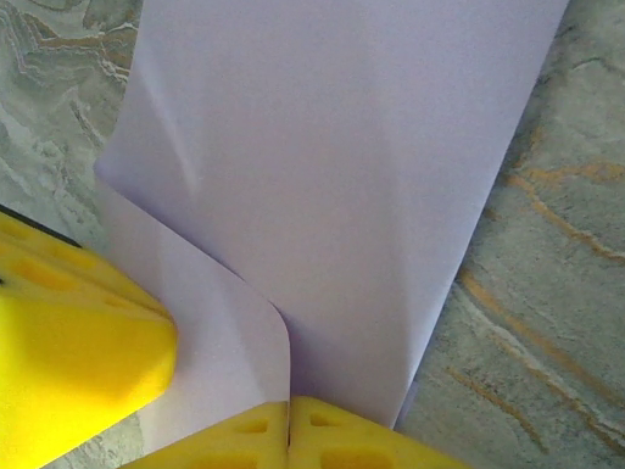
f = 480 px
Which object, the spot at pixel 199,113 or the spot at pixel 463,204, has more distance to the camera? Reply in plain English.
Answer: Of the spot at pixel 199,113 and the spot at pixel 463,204, the camera is farther from the spot at pixel 199,113.
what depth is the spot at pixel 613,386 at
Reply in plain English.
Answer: The distance from the camera to the spot at pixel 613,386 is 0.070 m.
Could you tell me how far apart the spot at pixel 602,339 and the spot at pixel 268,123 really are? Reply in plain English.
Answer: The segment joining the spot at pixel 602,339 and the spot at pixel 268,123 has a length of 0.071 m.
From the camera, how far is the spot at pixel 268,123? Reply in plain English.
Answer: Seen from the camera, the spot at pixel 268,123 lies at a depth of 0.101 m.
